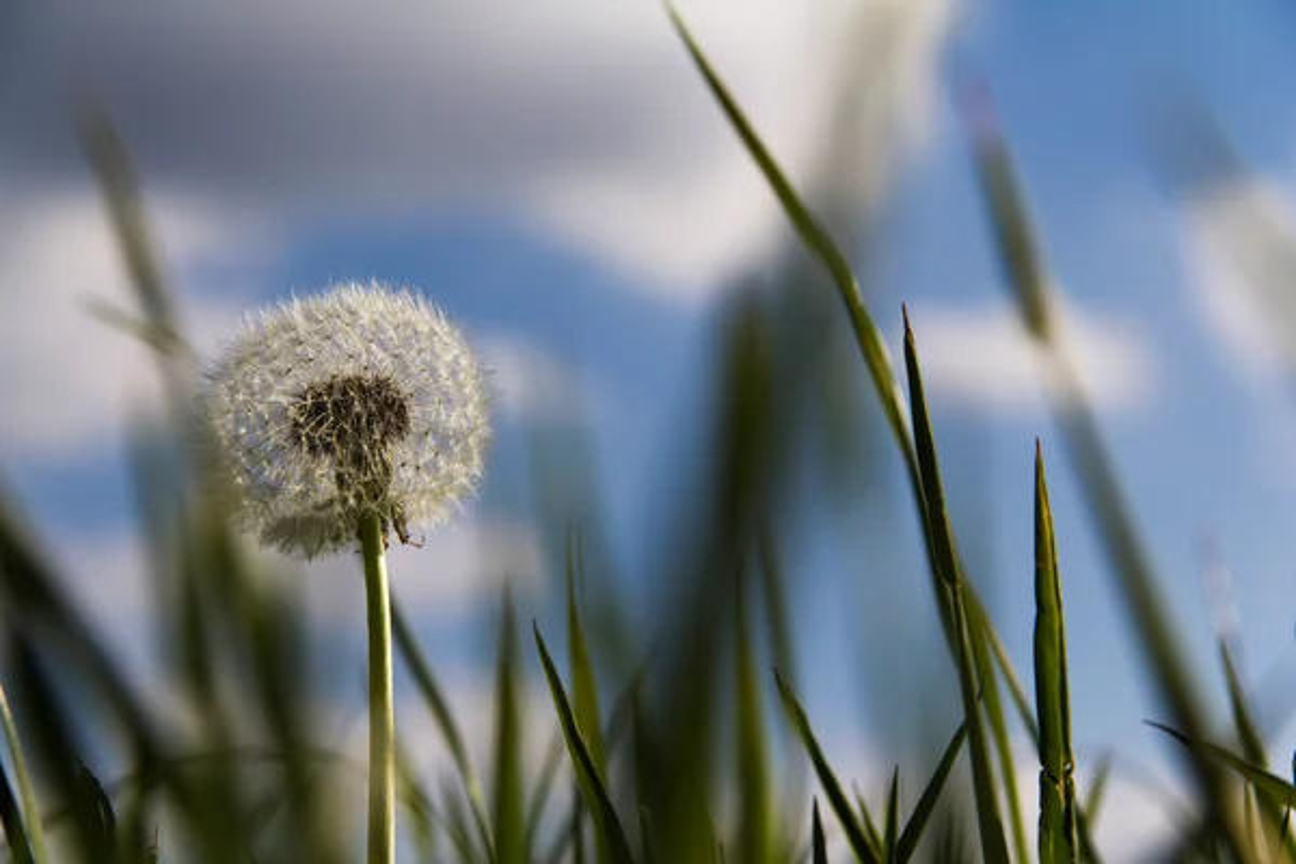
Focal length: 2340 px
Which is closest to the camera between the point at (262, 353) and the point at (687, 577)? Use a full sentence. For the point at (262, 353) versus the point at (687, 577), closer to the camera is the point at (687, 577).
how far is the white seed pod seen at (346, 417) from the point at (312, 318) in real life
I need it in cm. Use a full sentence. As the crow flies, the point at (312, 318) to the white seed pod seen at (346, 417) is 1.7 cm.
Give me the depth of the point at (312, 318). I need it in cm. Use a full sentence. Looking through the camera, the point at (312, 318) is about 37.1 cm away.
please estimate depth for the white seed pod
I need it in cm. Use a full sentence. The distance from the camera to the white seed pod is 36.7 cm.
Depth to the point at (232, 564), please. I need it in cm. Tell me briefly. The point at (232, 564) sits 21.4 cm from the camera.
